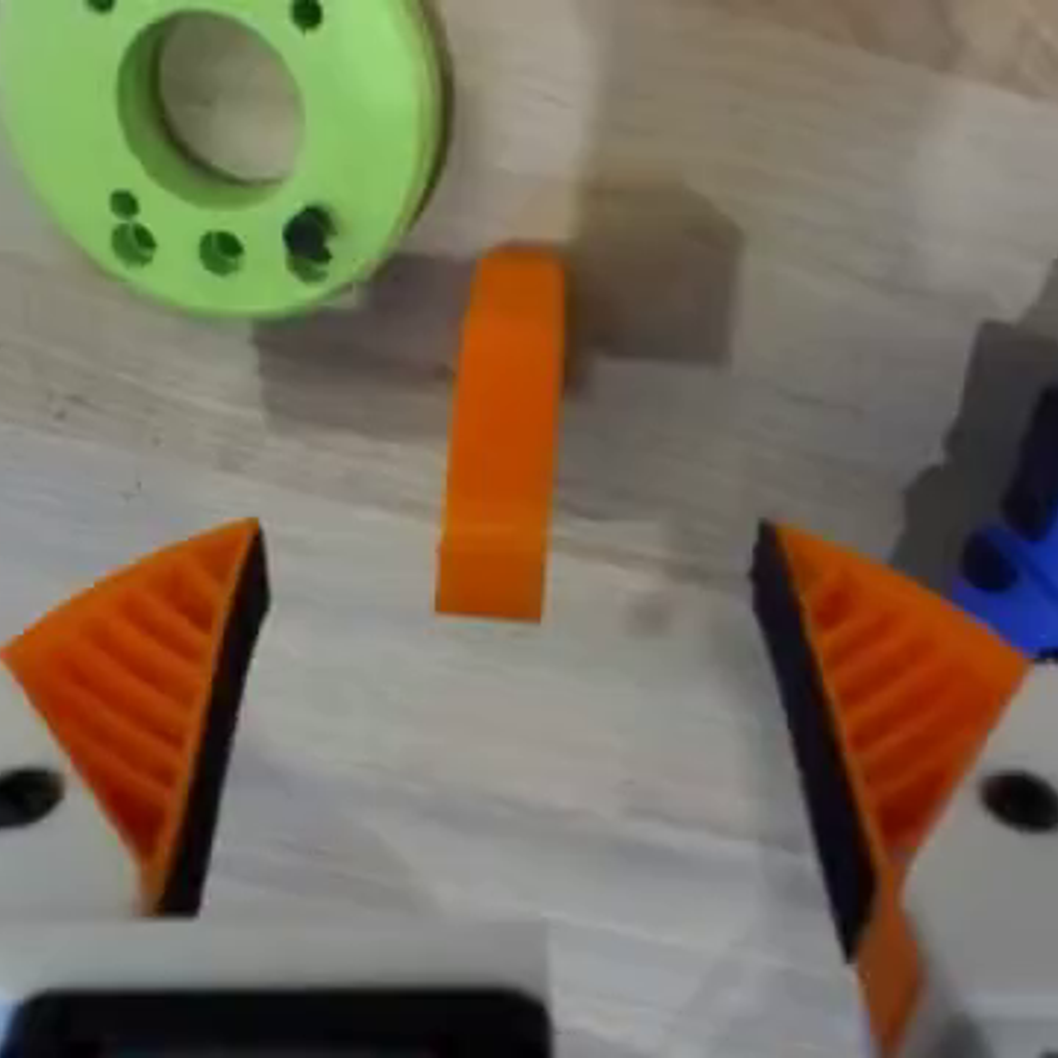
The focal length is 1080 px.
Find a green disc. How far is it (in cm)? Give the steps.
Position in the image: (236, 248)
Endpoints: (22, 158), (436, 158)
Apparent span = 436 − 22 = 414 px
Actual span ≈ 8.6 cm
Distance = focal length × actual span ÷ apparent span = 1080 × 8.6 ÷ 414 = 22.4 cm
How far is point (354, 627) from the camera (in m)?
0.306
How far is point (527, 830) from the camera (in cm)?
34.6
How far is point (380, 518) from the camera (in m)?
0.286
